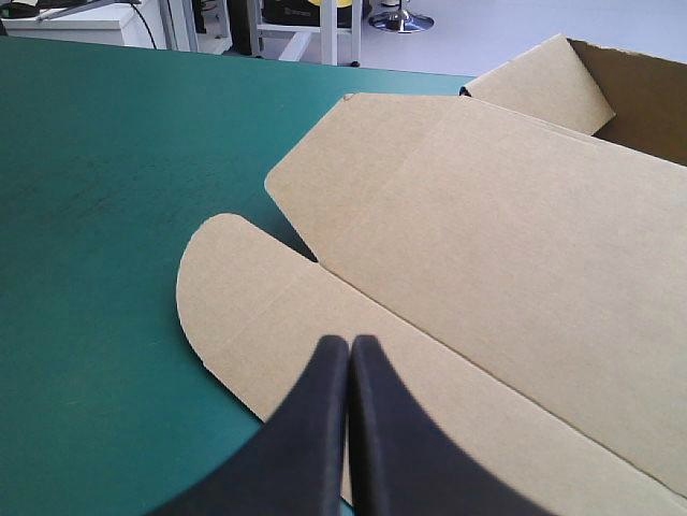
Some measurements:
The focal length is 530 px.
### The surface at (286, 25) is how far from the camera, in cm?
Around 242.8 cm

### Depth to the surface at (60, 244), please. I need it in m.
Around 0.417 m

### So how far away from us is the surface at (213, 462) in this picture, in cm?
Around 27.9 cm

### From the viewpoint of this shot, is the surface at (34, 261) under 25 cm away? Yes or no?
No

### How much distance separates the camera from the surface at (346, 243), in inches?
Around 14.4 in

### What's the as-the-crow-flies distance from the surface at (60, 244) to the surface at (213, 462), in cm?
Around 23.3 cm

